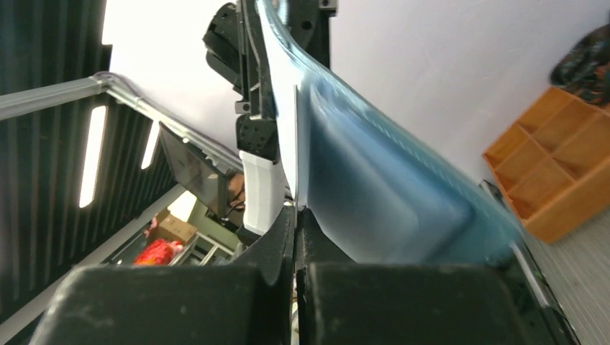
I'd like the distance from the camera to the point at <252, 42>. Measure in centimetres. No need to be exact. 22
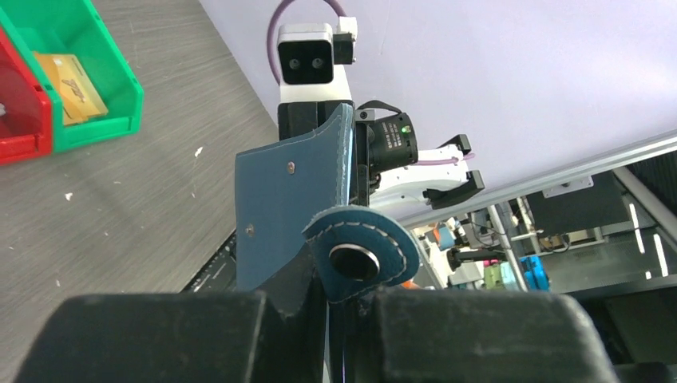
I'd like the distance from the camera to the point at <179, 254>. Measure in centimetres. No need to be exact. 52
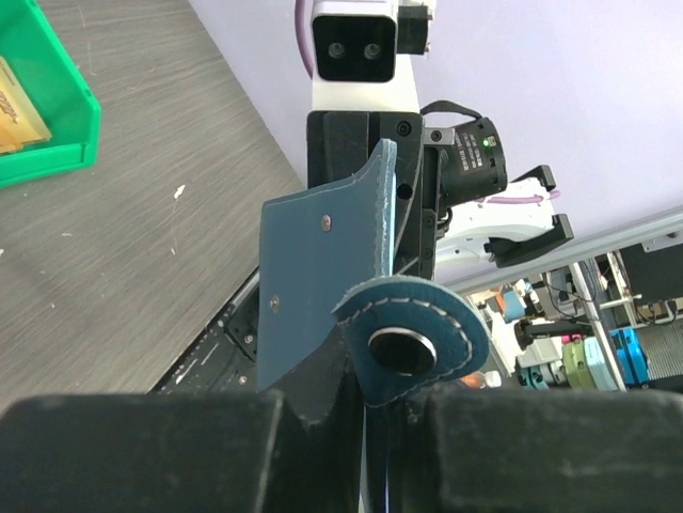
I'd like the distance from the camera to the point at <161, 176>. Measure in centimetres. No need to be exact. 61
